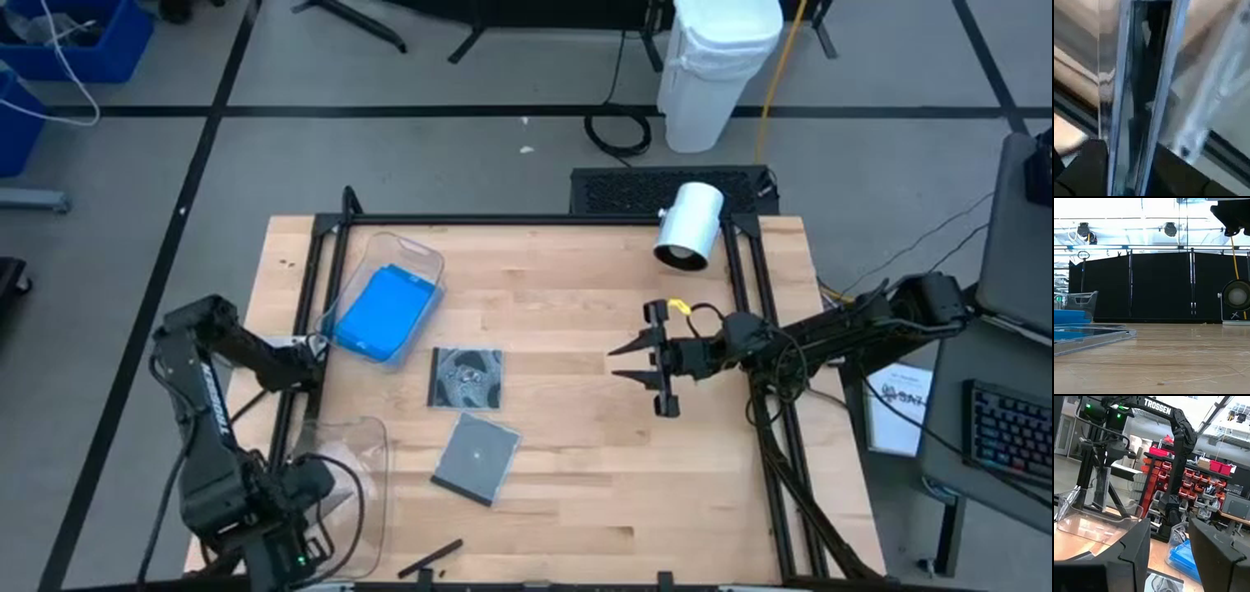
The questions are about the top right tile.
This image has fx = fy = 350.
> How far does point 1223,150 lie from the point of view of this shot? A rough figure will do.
16 inches, roughly.
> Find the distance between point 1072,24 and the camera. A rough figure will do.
It's about 12 inches away.
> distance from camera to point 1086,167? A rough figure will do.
Estimated at 3 inches.
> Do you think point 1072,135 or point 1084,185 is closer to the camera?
Point 1084,185, it seems.
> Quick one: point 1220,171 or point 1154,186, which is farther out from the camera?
That's point 1220,171.
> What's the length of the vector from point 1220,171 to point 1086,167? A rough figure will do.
Roughly 13 inches in a straight line.
